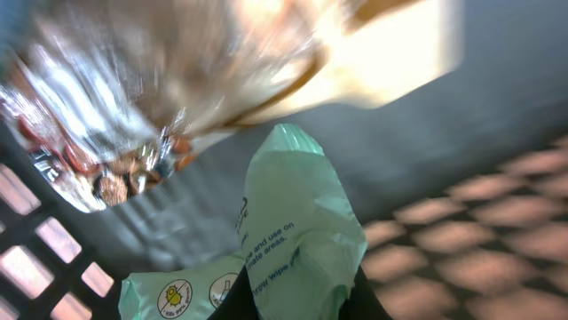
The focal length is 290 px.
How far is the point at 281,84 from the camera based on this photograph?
0.158 metres

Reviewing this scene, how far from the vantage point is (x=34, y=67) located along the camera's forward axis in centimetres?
13.9

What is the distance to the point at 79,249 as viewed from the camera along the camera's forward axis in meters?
0.175

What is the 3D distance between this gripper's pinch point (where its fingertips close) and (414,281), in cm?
8.4

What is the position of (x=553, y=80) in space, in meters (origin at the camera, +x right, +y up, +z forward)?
(0.175, 0.052, 0.186)

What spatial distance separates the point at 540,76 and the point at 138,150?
0.254 m

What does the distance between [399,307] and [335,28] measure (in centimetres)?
13.5

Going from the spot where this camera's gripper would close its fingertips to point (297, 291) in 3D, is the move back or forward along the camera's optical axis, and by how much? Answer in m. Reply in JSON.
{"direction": "back", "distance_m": 0.030}

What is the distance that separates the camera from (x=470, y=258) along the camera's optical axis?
14.0 cm

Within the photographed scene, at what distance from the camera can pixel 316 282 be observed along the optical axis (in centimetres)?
6.5

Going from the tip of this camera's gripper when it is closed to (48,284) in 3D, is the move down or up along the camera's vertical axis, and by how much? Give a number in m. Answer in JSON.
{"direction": "down", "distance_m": 0.032}

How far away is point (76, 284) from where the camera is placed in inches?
6.49

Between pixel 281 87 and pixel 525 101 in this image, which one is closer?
pixel 281 87

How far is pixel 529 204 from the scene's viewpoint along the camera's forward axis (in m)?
0.152

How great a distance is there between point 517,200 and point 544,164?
0.115 ft

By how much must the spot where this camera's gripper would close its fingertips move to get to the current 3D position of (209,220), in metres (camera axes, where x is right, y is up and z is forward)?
(-0.052, -0.008, 0.105)

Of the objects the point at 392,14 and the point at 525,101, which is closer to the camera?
the point at 392,14

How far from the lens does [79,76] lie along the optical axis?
0.466 ft

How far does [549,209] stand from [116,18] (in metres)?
0.232

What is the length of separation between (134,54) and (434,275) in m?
0.183

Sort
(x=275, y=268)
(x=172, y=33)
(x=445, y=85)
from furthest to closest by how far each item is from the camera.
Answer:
(x=445, y=85), (x=172, y=33), (x=275, y=268)

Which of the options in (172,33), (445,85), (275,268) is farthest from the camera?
(445,85)

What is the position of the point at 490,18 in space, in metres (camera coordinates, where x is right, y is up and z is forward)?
(0.123, 0.086, 0.171)

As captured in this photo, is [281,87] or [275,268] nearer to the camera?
[275,268]

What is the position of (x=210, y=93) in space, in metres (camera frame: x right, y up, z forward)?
(-0.039, 0.035, 0.151)

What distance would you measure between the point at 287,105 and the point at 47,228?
0.154 metres

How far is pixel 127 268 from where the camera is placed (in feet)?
0.642
